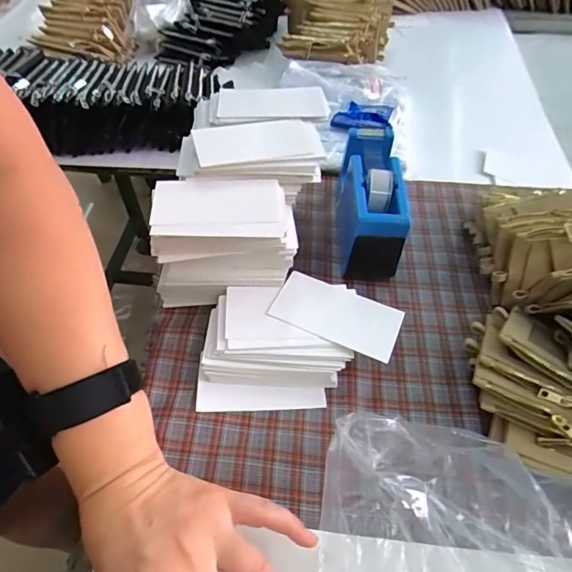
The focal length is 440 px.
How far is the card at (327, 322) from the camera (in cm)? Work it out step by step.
Opposite edges: (279, 290), (396, 340)
True size: about 10.2 cm
Size in pixels = sqrt((396 - 279)^2 + (340 - 290)^2) = 127 px
Depth = focal length * true size / size in pixels = 440 * 10.2 / 127 = 35.3 cm
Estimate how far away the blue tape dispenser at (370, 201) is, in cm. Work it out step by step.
Opposite edges: (369, 108), (376, 280)
True size: about 16.5 cm
Size in pixels = sqrt((376 - 369)^2 + (280 - 108)^2) = 172 px
Depth = focal length * true size / size in pixels = 440 * 16.5 / 172 = 42.2 cm
